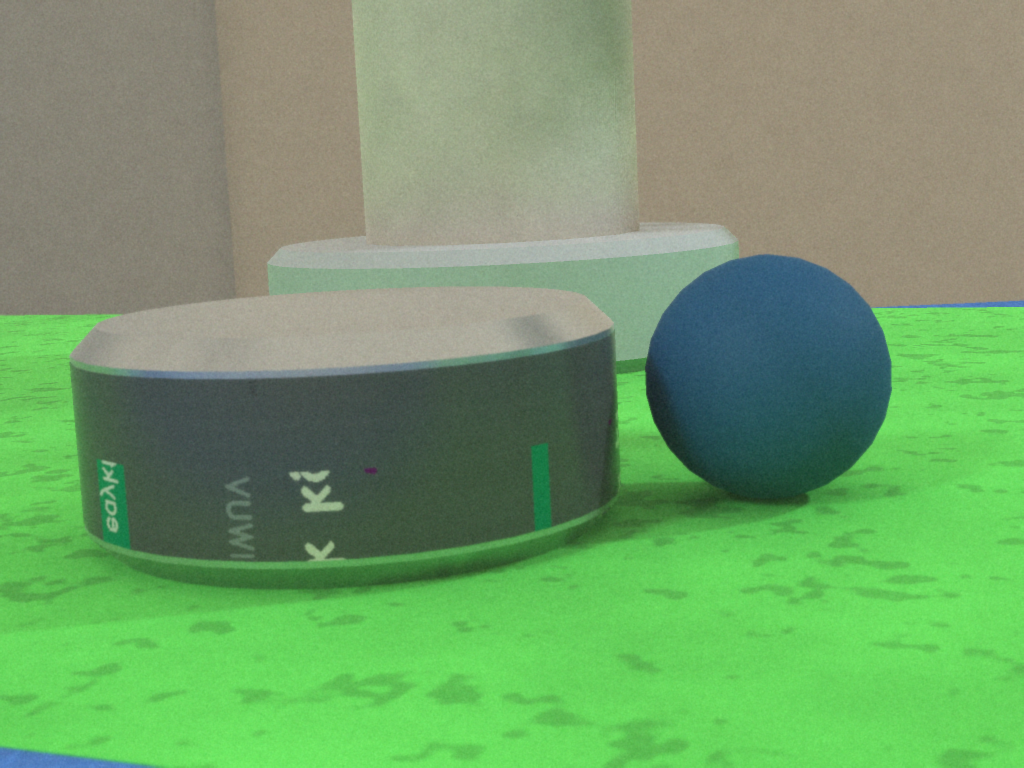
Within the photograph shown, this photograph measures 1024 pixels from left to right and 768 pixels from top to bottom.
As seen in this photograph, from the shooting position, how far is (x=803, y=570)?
0.21 metres

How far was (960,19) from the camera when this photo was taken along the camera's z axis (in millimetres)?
3319

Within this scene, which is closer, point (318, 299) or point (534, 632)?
point (534, 632)

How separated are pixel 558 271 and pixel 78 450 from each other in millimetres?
185

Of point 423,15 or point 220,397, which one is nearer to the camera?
point 220,397

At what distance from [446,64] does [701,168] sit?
3.37 m

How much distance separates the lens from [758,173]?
3.64 meters

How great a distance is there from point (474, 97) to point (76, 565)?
0.726ft

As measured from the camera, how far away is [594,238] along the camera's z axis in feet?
1.40

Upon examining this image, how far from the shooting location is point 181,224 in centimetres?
450.0

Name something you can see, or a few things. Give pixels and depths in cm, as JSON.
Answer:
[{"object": "can", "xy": [346, 434], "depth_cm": 20.7}]

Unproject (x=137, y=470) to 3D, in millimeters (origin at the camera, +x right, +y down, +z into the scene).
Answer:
(-52, 12, 217)

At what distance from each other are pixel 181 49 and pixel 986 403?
14.346 feet

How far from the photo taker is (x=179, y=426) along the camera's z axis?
0.694 ft

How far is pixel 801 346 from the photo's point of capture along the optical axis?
23.6cm

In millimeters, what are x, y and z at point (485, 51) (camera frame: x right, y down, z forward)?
(-7, -89, 419)

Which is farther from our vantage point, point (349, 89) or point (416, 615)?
point (349, 89)

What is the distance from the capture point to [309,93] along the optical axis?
4.41 meters
